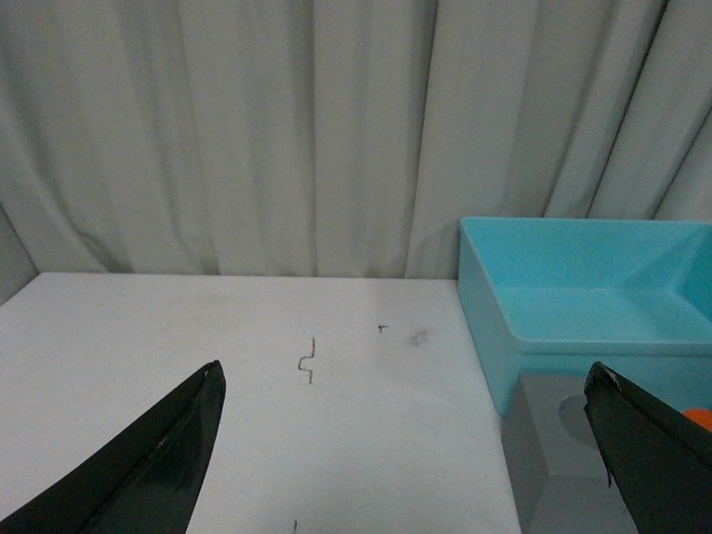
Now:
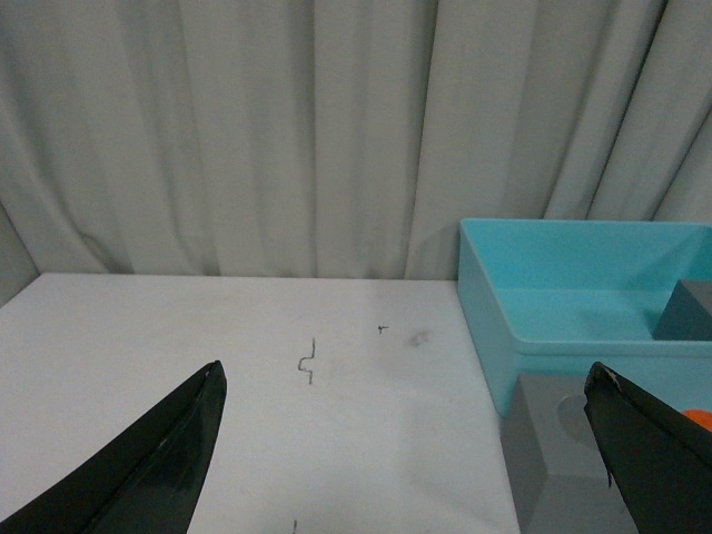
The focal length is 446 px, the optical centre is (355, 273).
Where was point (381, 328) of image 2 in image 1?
[381, 327]
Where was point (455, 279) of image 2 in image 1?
[455, 278]
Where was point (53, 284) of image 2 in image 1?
[52, 283]
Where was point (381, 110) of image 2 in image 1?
[380, 108]
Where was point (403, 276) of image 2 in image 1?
[403, 275]
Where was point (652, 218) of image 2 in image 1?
[653, 217]
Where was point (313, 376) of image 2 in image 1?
[313, 376]
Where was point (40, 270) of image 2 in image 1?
[39, 270]
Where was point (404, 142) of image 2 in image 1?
[404, 141]
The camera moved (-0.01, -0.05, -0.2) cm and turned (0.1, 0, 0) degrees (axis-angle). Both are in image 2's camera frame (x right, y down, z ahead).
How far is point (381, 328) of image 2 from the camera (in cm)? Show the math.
Same point in image 1: (381, 327)
Lens distortion: small
Corrected for the turn = (381, 327) rotated by (-0.1, 0, 0) degrees = (381, 328)
Parallax in x = 381 − 381 = 0 px, too small to triangulate
Depth by eye ≈ 52.3 cm
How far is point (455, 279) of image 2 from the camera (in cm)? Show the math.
Same point in image 1: (455, 278)
Lens distortion: small
Corrected for the turn = (455, 278) rotated by (-0.1, 0, 0) degrees = (455, 279)
Parallax in x = 455 − 455 = 0 px, too small to triangulate
Depth by eye ≈ 61.3 cm
